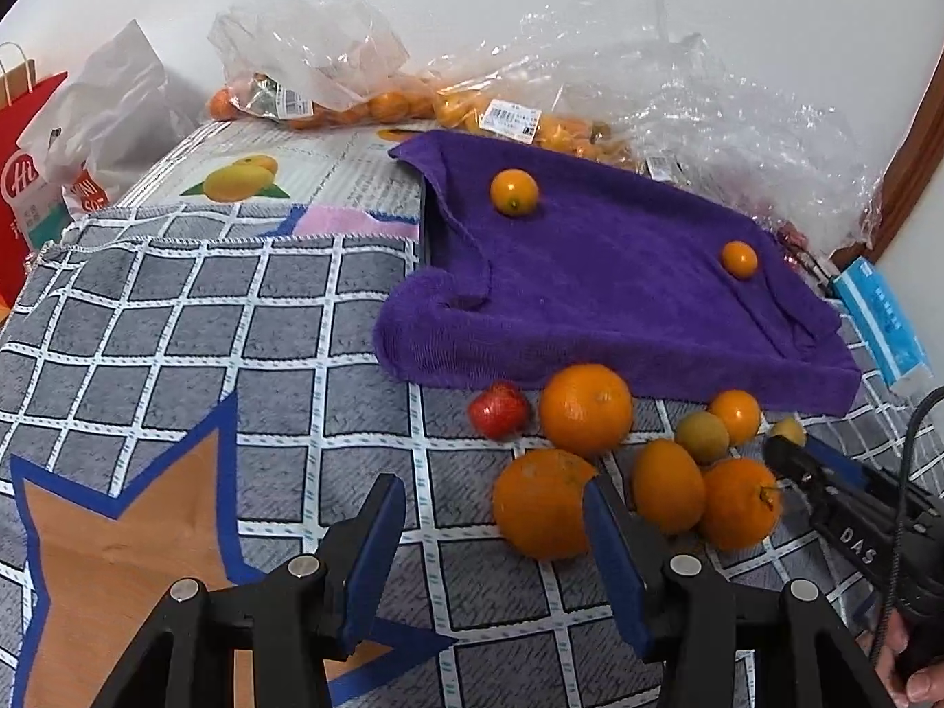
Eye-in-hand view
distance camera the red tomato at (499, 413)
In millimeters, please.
About 167 mm
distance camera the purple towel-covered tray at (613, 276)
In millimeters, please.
About 269 mm
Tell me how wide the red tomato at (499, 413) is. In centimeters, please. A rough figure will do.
About 2 cm
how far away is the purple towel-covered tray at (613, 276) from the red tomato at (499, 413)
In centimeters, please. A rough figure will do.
About 15 cm
